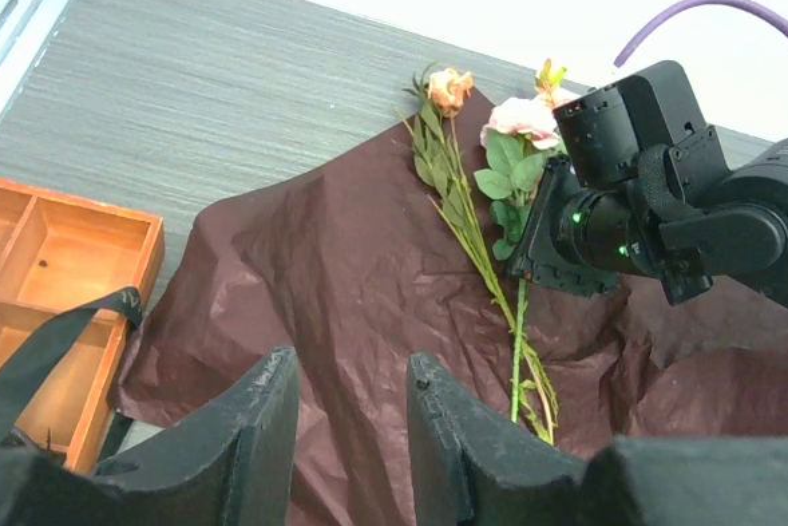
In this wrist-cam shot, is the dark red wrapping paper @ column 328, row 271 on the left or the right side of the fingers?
left
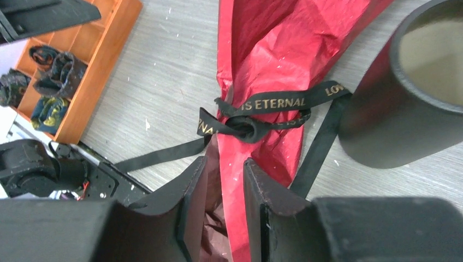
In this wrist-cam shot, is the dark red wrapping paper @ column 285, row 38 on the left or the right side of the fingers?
right
